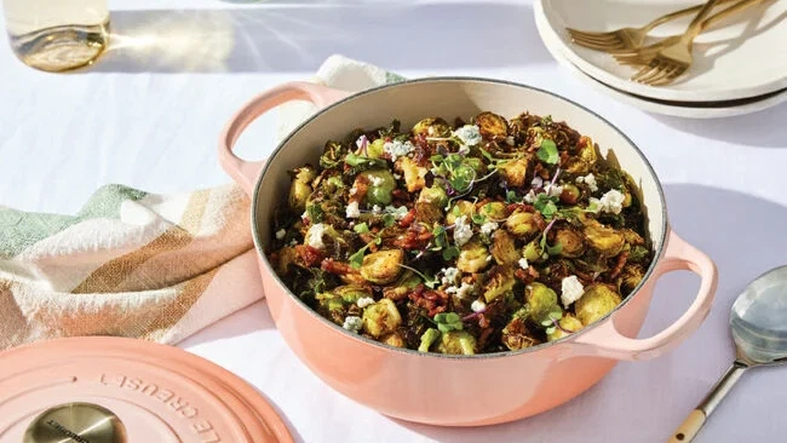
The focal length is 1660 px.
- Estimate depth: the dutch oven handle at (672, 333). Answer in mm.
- The depth is 910 mm.
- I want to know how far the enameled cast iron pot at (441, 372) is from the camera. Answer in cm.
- Close to 92 cm.
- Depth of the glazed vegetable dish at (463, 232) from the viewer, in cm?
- Around 100 cm.
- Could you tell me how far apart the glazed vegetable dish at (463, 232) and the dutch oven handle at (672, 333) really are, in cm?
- They're about 15 cm apart.
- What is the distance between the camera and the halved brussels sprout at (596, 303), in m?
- 0.97 m, roughly.
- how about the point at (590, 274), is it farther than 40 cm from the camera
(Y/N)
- Y
